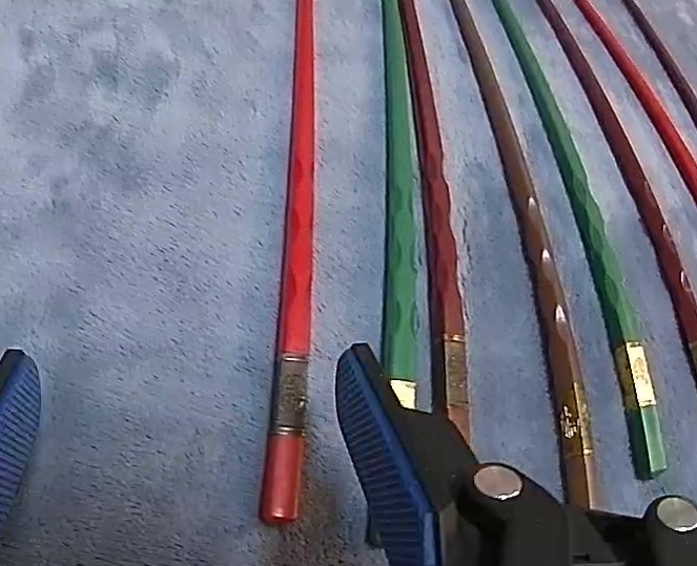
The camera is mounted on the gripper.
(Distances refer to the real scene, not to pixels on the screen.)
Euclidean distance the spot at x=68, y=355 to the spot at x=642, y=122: 23cm
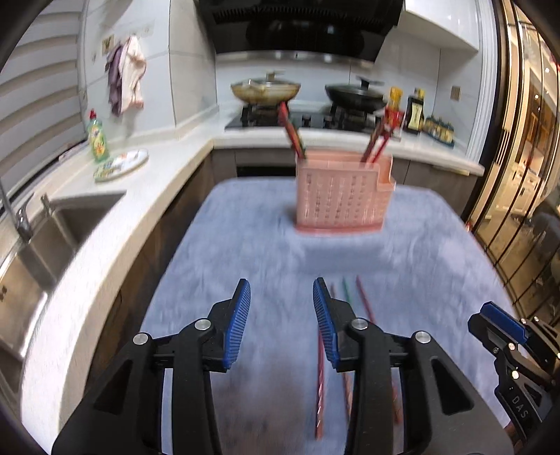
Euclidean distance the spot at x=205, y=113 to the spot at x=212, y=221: 78cm
